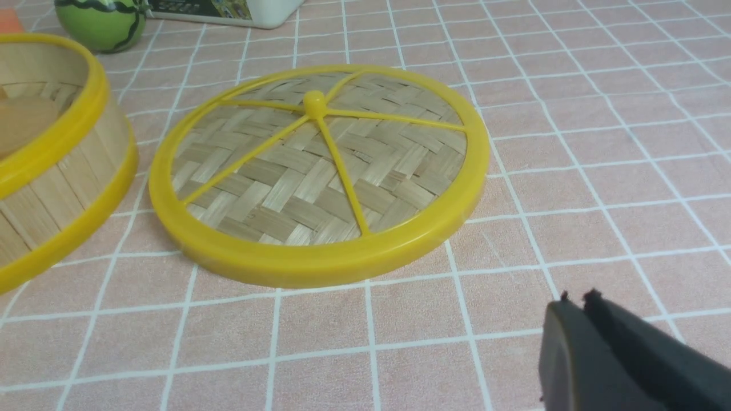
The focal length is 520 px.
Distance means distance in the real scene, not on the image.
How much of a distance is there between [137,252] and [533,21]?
1.354 feet

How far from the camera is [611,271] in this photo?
275 millimetres

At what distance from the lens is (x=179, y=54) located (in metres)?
0.500

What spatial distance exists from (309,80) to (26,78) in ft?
0.753

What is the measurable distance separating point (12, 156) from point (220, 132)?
121mm

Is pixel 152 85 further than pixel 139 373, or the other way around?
pixel 152 85

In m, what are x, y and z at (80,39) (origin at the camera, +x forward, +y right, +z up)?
(0.489, -0.268, 0.161)

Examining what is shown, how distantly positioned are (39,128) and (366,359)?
0.725ft

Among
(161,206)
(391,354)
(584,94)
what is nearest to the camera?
(391,354)

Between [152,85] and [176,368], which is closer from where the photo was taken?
[176,368]

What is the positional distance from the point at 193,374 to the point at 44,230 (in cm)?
12.9

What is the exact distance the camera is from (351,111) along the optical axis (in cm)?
34.6

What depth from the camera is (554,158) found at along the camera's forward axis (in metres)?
0.348

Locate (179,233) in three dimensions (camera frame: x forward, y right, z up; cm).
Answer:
(29.3, -10.5, -1.3)

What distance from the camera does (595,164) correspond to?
34.0 centimetres

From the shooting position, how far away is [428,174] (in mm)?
308

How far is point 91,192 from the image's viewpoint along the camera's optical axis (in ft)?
1.044

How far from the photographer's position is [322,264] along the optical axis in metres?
0.268

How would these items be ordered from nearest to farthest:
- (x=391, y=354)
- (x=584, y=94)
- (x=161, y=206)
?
1. (x=391, y=354)
2. (x=161, y=206)
3. (x=584, y=94)

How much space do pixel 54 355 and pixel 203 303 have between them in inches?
2.92

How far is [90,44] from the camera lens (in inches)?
19.38

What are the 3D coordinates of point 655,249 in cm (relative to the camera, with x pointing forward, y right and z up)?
(28.4, 15.8, -2.1)

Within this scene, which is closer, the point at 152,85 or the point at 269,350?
the point at 269,350
